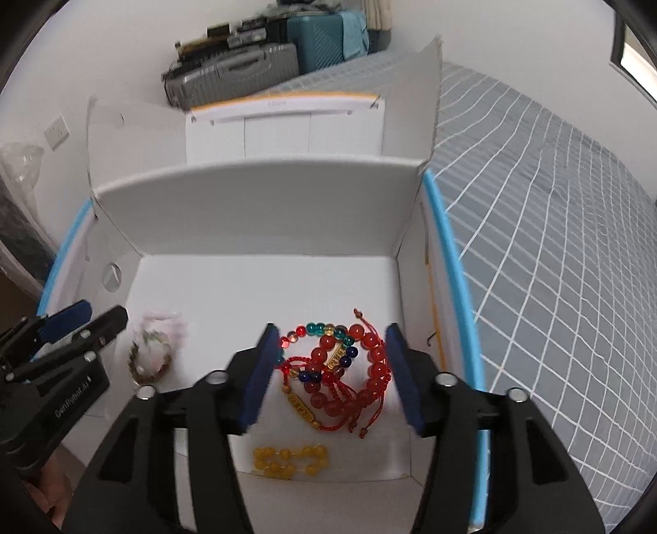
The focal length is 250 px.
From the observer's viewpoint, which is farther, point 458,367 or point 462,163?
point 462,163

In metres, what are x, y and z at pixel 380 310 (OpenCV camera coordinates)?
(0.042, 0.040, 0.234)

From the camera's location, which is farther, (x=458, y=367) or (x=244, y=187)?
(x=244, y=187)

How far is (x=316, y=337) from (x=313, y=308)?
0.094ft

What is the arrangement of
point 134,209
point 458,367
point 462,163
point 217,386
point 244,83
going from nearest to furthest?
point 217,386 < point 458,367 < point 134,209 < point 462,163 < point 244,83

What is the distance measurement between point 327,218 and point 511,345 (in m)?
0.227

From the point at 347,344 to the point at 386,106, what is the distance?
0.347m

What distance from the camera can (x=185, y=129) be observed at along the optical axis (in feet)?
1.127

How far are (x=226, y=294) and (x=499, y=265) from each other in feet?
1.038

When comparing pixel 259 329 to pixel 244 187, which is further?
pixel 259 329

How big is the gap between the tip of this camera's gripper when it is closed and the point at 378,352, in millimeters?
87

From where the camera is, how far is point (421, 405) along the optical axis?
0.215ft

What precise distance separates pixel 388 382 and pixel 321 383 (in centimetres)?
5.7

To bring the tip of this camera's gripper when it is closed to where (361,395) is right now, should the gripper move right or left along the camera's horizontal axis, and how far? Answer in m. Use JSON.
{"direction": "right", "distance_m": 0.020}

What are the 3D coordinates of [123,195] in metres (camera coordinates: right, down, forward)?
(-0.212, -0.073, 0.180)

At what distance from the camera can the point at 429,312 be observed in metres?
0.159

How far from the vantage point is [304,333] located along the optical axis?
0.218 m

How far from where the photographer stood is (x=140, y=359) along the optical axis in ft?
0.657

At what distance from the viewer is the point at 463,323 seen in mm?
110

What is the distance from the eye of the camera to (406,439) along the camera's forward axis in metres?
0.171

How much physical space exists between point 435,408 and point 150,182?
256 mm

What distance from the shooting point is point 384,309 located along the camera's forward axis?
0.771 ft

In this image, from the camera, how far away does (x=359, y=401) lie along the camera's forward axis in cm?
18.1

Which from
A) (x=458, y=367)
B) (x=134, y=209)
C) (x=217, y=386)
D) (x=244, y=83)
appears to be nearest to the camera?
(x=217, y=386)

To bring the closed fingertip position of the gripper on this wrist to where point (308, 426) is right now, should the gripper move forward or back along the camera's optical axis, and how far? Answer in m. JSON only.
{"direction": "forward", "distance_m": 0.050}

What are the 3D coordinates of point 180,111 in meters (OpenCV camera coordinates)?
(-0.267, -0.269, 0.313)

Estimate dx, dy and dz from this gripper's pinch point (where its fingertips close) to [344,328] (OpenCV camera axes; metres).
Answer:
(0.007, 0.014, 0.078)
